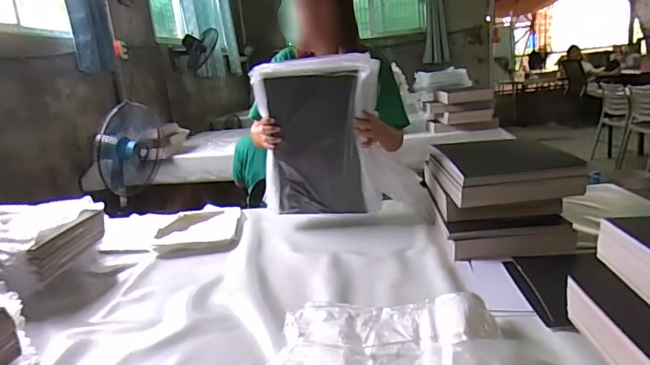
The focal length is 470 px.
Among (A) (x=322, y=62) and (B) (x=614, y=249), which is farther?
(A) (x=322, y=62)

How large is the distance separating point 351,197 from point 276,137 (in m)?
0.250

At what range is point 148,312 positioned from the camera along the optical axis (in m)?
0.936

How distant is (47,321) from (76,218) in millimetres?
280

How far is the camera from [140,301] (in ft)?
3.189

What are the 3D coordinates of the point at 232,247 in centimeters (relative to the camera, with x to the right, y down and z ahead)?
(-23.2, 16.3, 117.3)

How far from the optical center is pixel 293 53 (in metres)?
1.412

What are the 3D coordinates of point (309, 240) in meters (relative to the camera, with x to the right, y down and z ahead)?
(-0.037, 0.142, 1.150)

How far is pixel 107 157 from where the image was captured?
216.3 centimetres

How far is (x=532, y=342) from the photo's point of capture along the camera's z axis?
68.7 cm

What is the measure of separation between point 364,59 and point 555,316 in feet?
2.311

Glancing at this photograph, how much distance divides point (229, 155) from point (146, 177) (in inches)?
17.28

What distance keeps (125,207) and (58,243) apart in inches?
53.57

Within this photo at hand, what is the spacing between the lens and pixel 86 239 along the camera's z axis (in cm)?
110.5

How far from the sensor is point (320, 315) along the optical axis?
76.9cm

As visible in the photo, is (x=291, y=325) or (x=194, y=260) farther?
(x=194, y=260)

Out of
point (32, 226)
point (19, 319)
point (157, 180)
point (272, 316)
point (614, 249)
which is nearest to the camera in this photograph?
point (614, 249)

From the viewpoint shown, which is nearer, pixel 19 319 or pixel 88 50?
pixel 19 319

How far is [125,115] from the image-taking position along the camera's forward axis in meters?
2.199

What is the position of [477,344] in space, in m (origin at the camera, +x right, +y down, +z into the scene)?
(0.207, 0.221, 0.637)

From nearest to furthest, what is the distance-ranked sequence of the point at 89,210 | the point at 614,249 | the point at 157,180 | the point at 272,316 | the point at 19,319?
1. the point at 614,249
2. the point at 19,319
3. the point at 272,316
4. the point at 89,210
5. the point at 157,180

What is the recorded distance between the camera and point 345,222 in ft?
3.982

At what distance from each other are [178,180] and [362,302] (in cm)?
190.3
